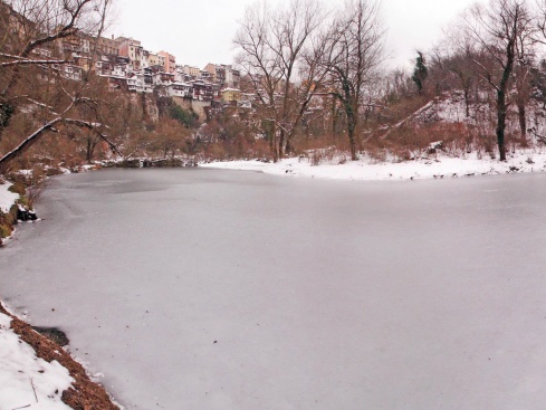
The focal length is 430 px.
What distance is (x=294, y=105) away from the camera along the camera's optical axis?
29.5m

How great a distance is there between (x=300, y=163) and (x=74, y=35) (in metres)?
15.4

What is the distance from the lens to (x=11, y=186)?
13072 mm

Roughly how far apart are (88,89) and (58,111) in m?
1.36

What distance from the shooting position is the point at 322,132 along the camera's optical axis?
35972mm

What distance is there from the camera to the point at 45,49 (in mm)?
12992

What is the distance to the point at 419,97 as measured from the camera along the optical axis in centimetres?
3153

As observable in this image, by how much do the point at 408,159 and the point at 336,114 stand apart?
488 inches

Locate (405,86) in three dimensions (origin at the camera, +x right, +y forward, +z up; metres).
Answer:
(13.09, 43.55, 11.73)

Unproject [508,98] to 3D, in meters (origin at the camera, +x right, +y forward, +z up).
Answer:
(13.55, 25.74, 6.13)

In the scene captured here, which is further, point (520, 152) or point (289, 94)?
point (289, 94)

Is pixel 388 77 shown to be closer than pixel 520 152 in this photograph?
No

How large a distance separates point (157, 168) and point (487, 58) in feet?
81.8

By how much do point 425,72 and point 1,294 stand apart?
129ft

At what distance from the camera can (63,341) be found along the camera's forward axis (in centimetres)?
374

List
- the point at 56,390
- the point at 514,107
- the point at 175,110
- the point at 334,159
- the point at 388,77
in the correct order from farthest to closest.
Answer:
1. the point at 175,110
2. the point at 388,77
3. the point at 514,107
4. the point at 334,159
5. the point at 56,390

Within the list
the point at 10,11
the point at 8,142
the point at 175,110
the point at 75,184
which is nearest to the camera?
the point at 10,11

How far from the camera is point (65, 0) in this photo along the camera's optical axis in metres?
11.4

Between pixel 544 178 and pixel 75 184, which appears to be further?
pixel 75 184

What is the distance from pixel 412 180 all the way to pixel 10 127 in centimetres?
1407

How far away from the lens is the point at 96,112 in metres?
13.0

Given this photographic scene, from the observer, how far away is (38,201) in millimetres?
13305

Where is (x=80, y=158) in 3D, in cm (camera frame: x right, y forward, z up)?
(-1681, 3672, 411)
